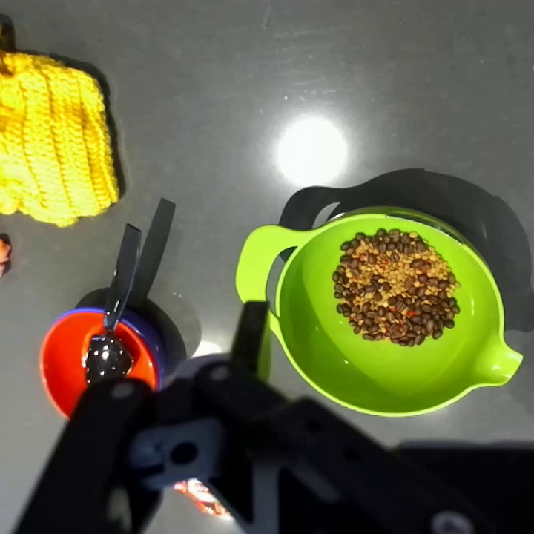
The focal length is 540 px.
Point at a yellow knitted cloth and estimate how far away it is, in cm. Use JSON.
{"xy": [18, 104], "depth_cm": 50.0}
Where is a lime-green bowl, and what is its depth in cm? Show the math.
Position in the image: (391, 380)
Endpoints: (364, 213), (392, 416)
Span in pixels = sqrt((392 - 364)**2 + (416 - 213)**2) = 205 px
True span ~ 18.2 cm
Distance = focal length * true span / span in pixels = 540 * 18.2 / 205 = 47.9 cm
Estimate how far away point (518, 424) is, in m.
0.558
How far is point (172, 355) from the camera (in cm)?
61.7
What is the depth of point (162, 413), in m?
0.109
